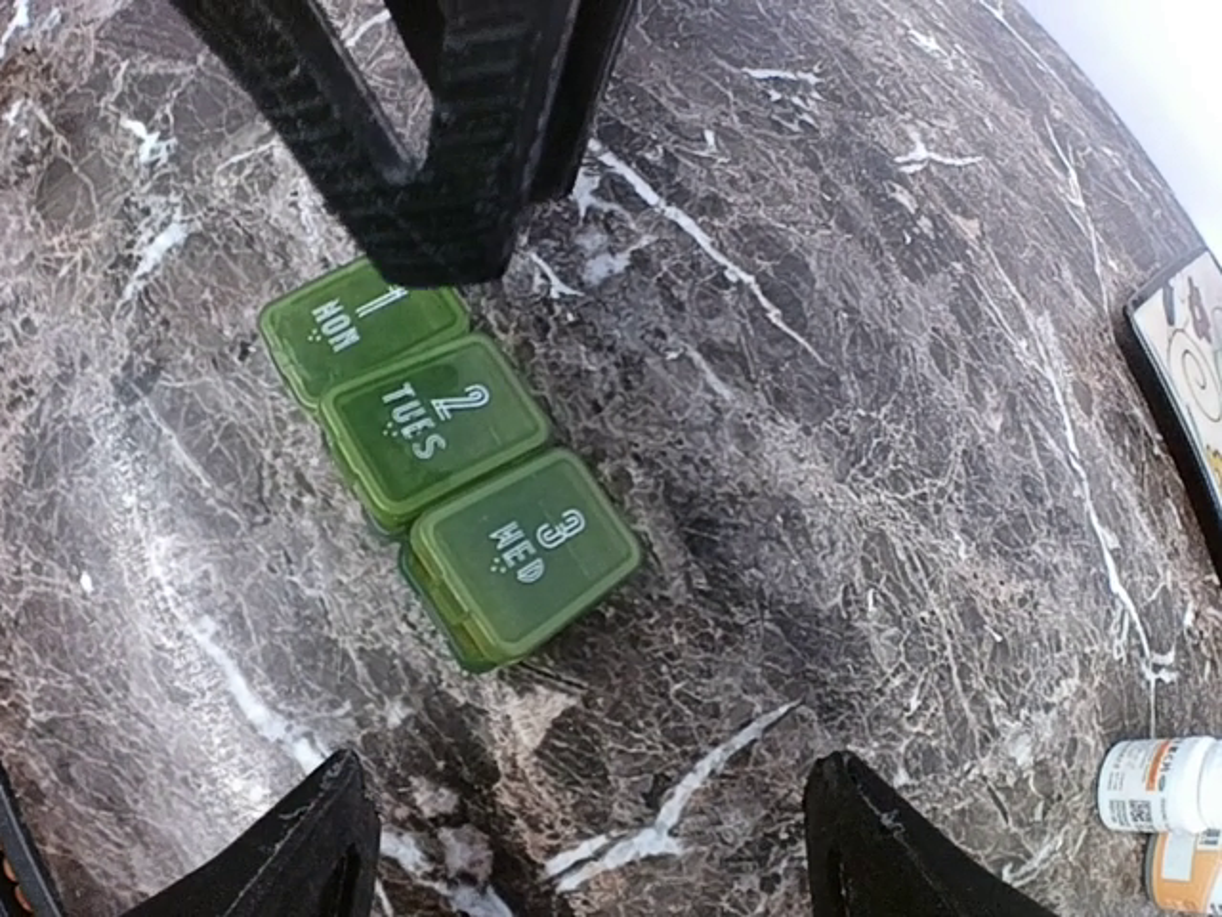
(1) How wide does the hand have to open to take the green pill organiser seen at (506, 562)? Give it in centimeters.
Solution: 2.8
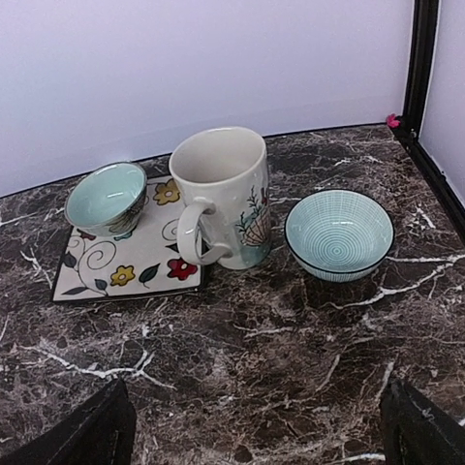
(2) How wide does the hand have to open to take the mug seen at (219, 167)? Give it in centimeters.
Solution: 8.0
